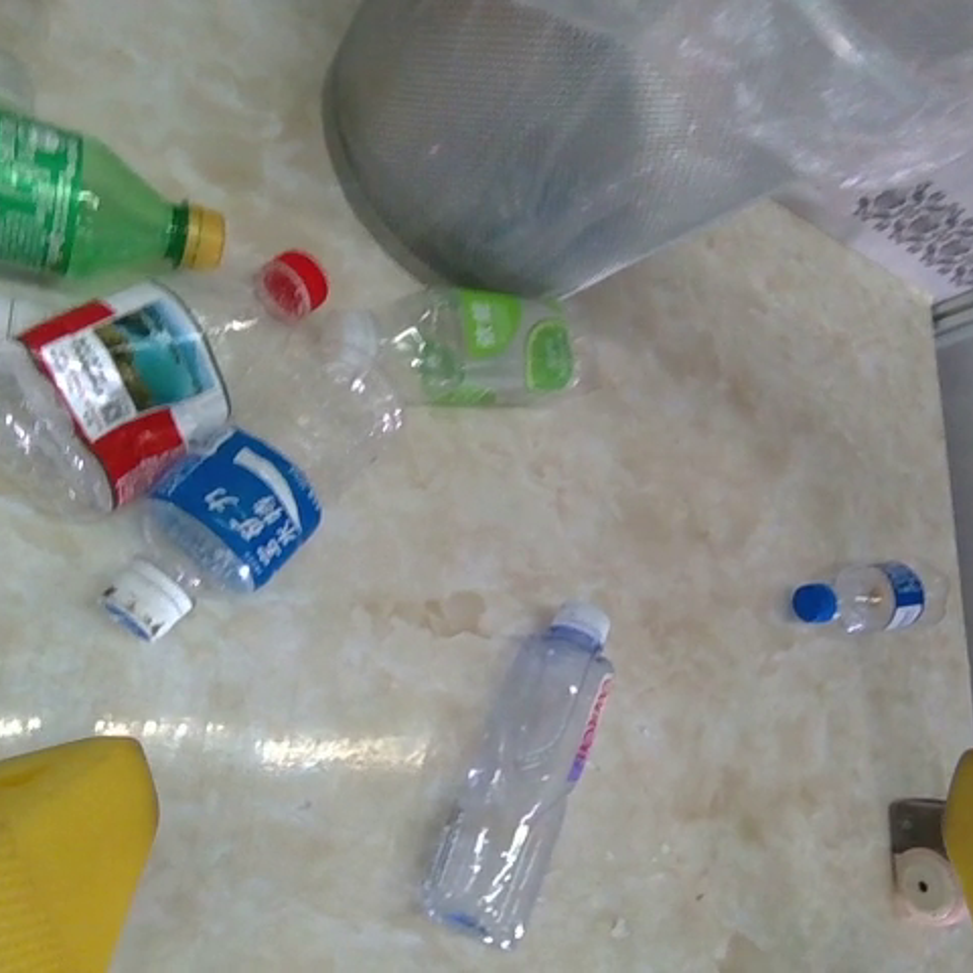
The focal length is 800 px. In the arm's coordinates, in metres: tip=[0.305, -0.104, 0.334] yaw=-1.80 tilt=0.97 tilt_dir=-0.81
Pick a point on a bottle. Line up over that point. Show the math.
Bottle: pixel (505, 821)
Going straight down, the gripper lands at: (79, 751)
Offset right in the image ≈ 0.195 m
Offset up in the image ≈ -0.034 m
Image right, in the arm's axes = (cos(yaw), sin(yaw)) = (cos(-1.80), sin(-1.80)) = (-0.227, -0.974)
Image up, in the arm's axes = (-sin(yaw), cos(yaw)) = (0.974, -0.227)
Move = offset right * image right + offset up * image up = 0.195 * (-0.227, -0.974) + (-0.034) * (0.974, -0.227) = (-0.077, -0.182) m
Goal = tip + move = (0.305, -0.104) + (-0.077, -0.182) = (0.228, -0.286) m
Distance to move = sqrt((-0.077)^2 + (-0.182)^2) = 0.198 m
Lined up before the move (within 0.02 m)? 0.198 >= 0.02, so no
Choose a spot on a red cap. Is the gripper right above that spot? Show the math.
Red cap: pixel (294, 282)
Going straight down, the gripper lands at: (79, 751)
Offset right in the image ≈ 0.054 m
Offset up in the image ≈ 0.224 m
Image right, in the arm's axes = (cos(yaw), sin(yaw)) = (cos(-1.80), sin(-1.80)) = (-0.227, -0.974)
Image up, in the arm's axes = (-sin(yaw), cos(yaw)) = (0.974, -0.227)
Move = offset right * image right + offset up * image up = 0.054 * (-0.227, -0.974) + 0.224 * (0.974, -0.227) = (0.206, -0.103) m
Goal = tip + move = (0.305, -0.104) + (0.206, -0.103) = (0.511, -0.207) m
Distance to move = sqrt(0.206^2 + (-0.103)^2) = 0.230 m
Lined up (within 0.02 m)? 0.230 >= 0.02, so no
